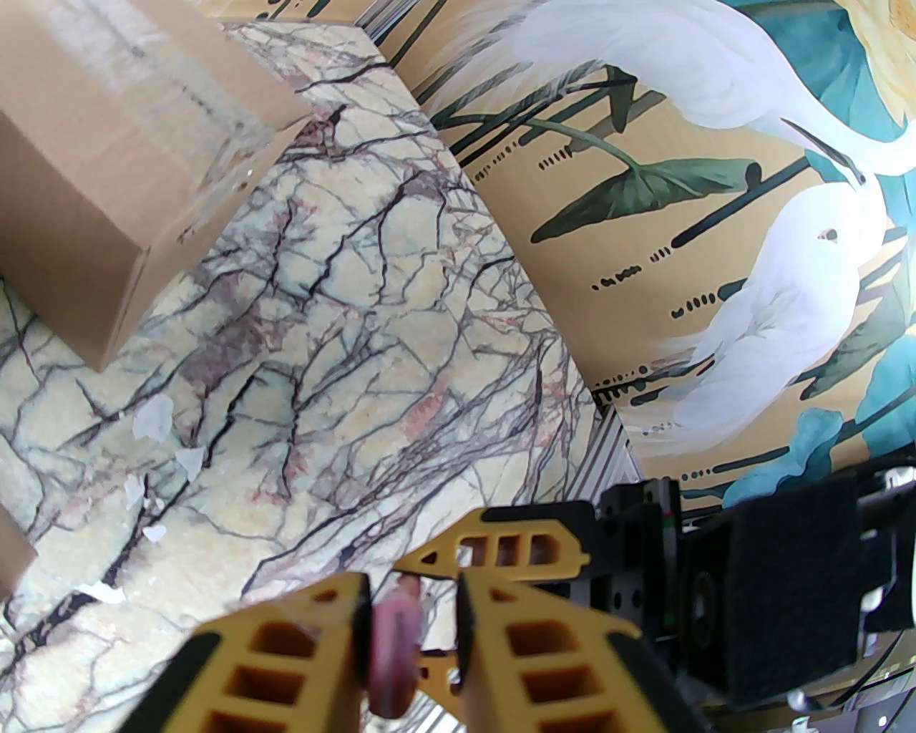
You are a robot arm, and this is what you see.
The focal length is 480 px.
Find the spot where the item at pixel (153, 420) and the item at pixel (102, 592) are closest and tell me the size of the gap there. 3.9 inches
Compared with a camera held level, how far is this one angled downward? 40°
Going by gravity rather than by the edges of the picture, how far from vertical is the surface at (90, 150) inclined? 80°
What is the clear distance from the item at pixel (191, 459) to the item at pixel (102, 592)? 3.7 inches
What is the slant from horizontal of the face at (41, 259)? 88°
